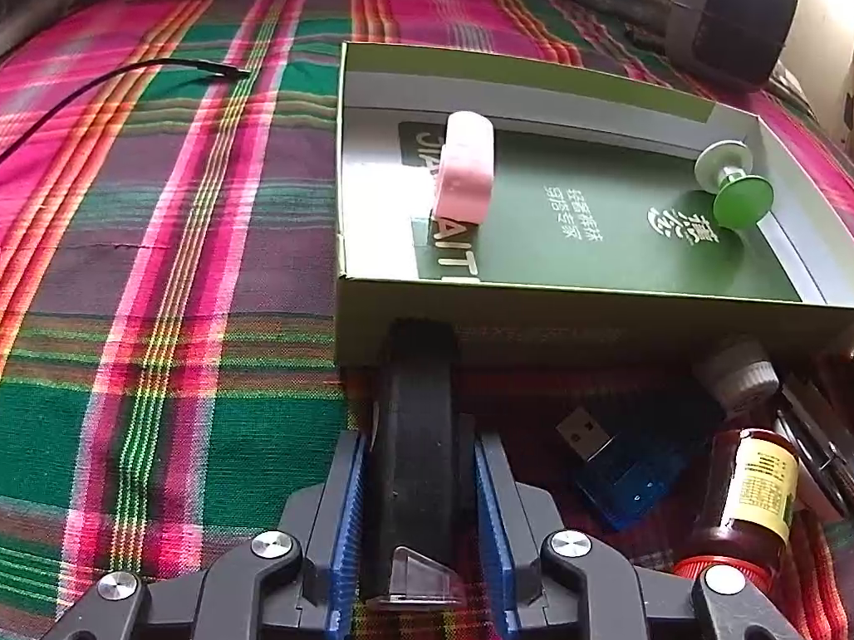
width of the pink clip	1.9 centimetres.
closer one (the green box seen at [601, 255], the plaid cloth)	The plaid cloth.
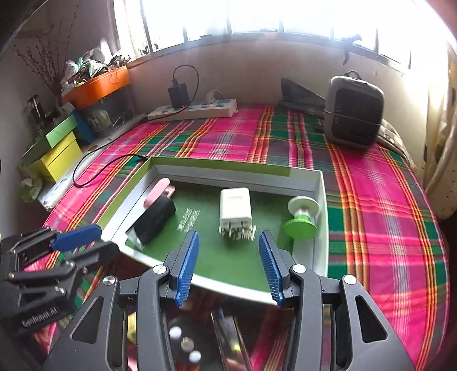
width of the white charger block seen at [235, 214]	3.2 centimetres.
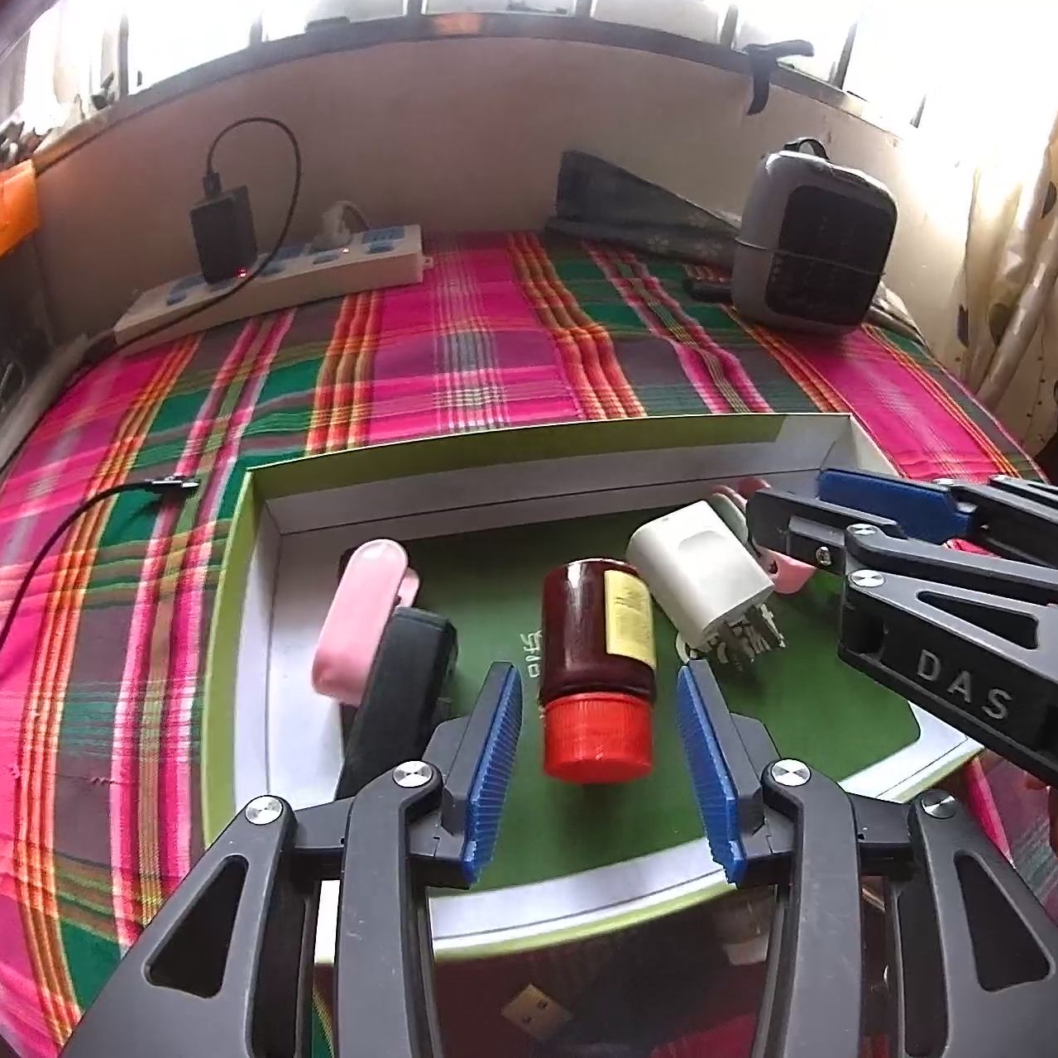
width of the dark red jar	2.8 centimetres.
